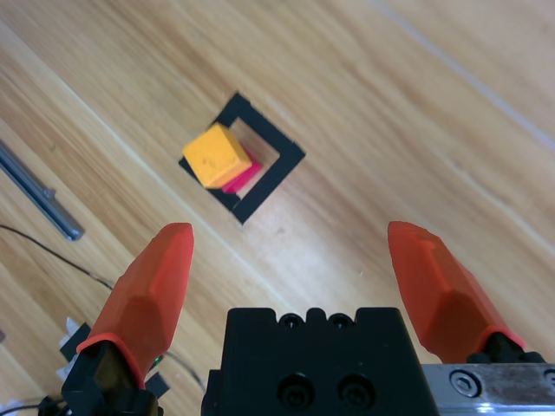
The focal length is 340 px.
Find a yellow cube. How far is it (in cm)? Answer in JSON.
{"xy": [217, 158], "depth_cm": 28.9}
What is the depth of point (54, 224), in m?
0.400
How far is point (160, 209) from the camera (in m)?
0.389
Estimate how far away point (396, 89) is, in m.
0.333
